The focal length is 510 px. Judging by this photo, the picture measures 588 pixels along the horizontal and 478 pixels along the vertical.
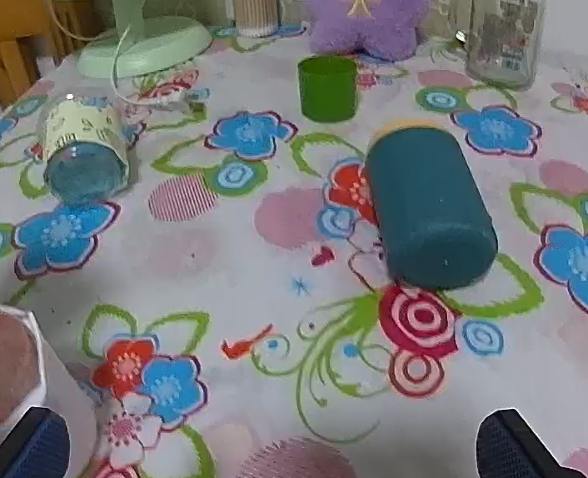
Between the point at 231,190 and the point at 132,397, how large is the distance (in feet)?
0.58

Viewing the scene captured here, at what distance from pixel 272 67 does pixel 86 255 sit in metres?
0.31

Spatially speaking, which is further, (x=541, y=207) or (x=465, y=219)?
(x=541, y=207)

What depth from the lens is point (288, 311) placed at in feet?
0.94

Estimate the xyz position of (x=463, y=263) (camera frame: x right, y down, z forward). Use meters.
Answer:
(0.094, 0.013, 0.273)

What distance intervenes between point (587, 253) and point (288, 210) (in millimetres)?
210

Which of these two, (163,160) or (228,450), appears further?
(163,160)

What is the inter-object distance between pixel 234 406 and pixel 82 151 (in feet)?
0.69

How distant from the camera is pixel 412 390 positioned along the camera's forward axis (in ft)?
0.80

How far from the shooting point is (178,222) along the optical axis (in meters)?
0.35

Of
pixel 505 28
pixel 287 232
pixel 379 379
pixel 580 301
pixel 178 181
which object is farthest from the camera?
pixel 505 28

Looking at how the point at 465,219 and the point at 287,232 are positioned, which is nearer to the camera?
the point at 465,219

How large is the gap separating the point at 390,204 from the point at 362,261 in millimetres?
42

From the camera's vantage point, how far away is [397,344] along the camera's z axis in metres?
0.26

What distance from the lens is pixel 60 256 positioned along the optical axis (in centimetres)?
33.0

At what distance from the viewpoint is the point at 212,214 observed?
353 mm

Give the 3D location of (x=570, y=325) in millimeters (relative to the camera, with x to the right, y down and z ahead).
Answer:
(162, 48, 265)

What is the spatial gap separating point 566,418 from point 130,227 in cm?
29.9

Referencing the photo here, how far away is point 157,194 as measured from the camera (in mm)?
375

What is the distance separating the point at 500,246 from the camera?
31.7cm

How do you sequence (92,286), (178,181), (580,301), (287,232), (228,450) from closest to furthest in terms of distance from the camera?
(228,450), (580,301), (92,286), (287,232), (178,181)

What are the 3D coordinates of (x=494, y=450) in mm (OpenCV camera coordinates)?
(45, 46, 101)

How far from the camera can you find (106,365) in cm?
26.3
